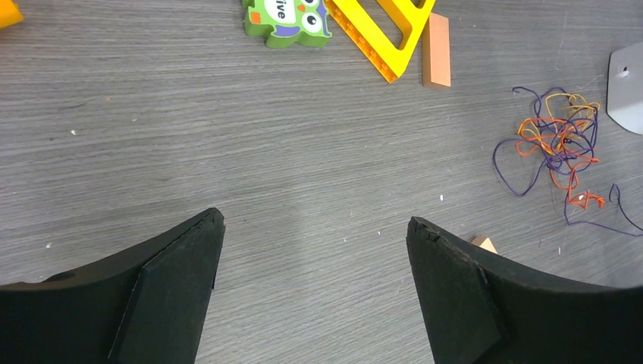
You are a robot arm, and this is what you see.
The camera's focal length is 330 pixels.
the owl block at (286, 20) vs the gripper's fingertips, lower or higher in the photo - higher
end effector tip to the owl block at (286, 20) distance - 18.5 cm
